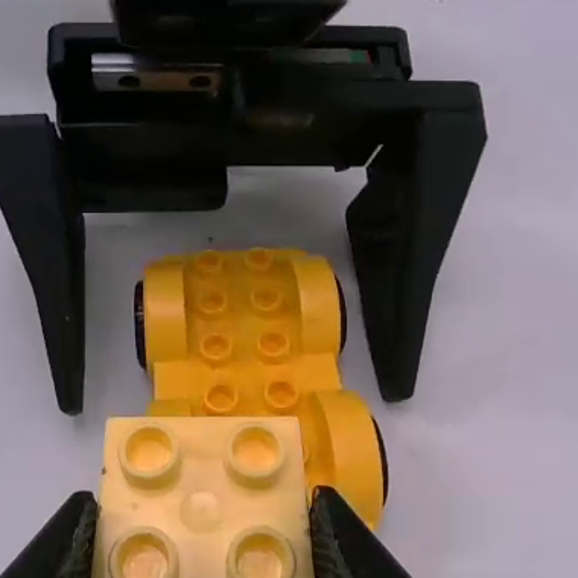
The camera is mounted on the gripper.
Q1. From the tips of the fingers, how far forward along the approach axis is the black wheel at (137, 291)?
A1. 0.091 meters forward.

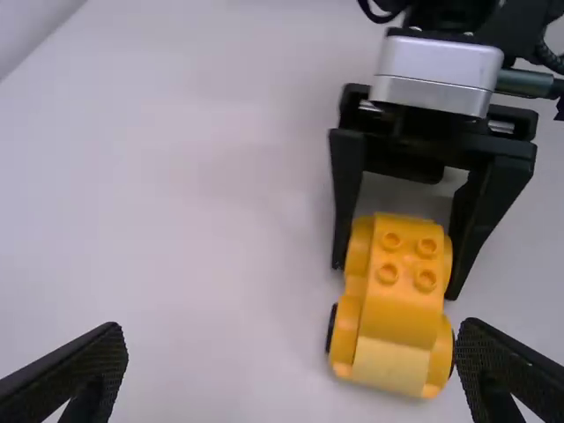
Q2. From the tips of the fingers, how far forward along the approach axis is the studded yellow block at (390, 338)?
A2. 0.046 meters forward.

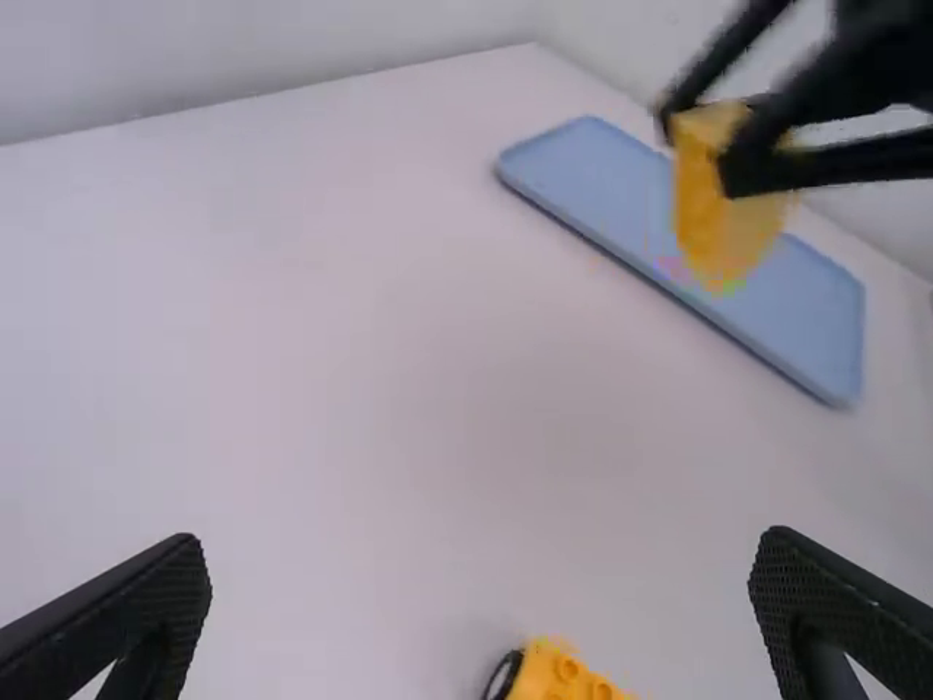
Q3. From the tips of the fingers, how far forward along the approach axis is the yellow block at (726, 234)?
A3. 0.093 meters forward.

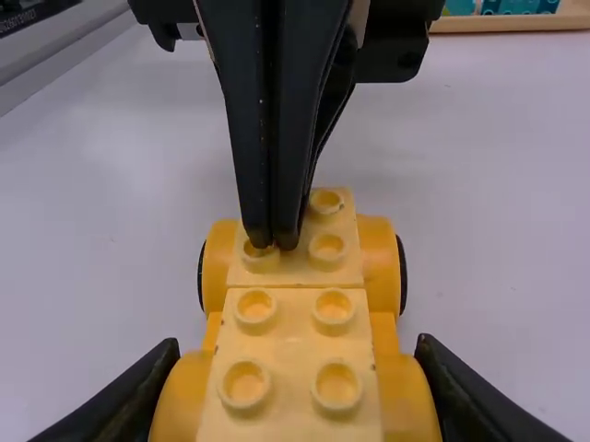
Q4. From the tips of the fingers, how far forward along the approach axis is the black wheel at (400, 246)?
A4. 0.023 meters forward.

